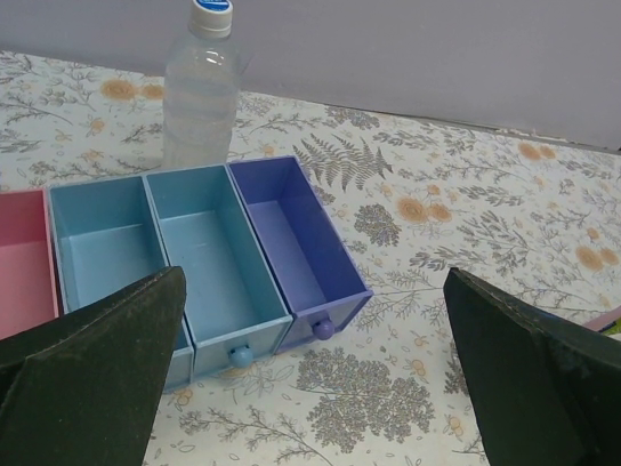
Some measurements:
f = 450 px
what depth is the spot at pixel 408,166 at
A: 1182 mm
B: 605 mm
Answer: B
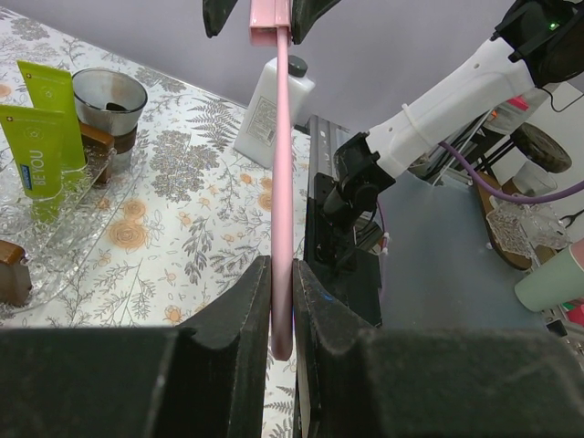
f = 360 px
what depth is the spot at pixel 308,50 at
A: 2606 mm
B: 1072 mm
C: 1672 mm
D: 688 mm
Answer: D
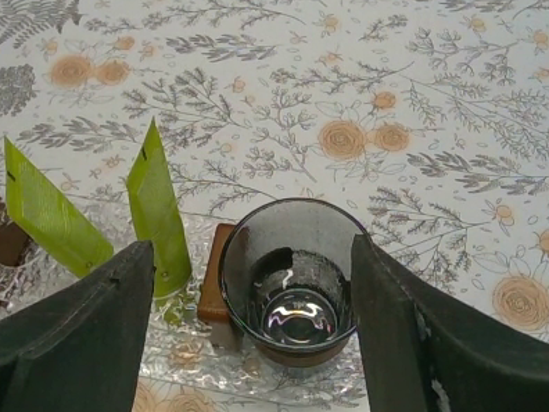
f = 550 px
what depth is the spot at pixel 115,29 at
A: 525 mm
B: 275 mm
Answer: A
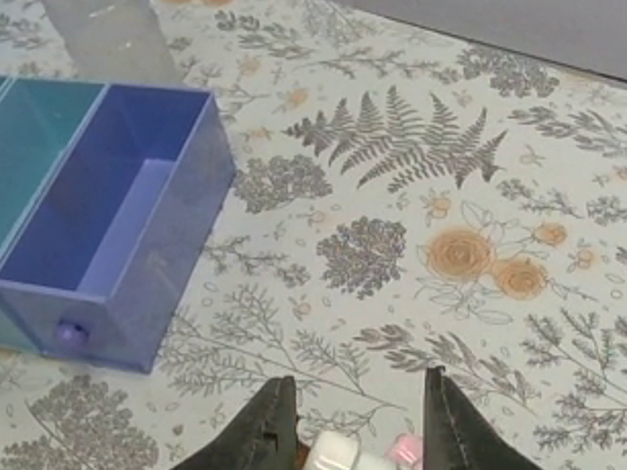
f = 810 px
what depth is the spot at pixel 380,88 at
A: 920 mm
B: 1409 mm
C: 600 mm
D: 392 mm
Answer: C
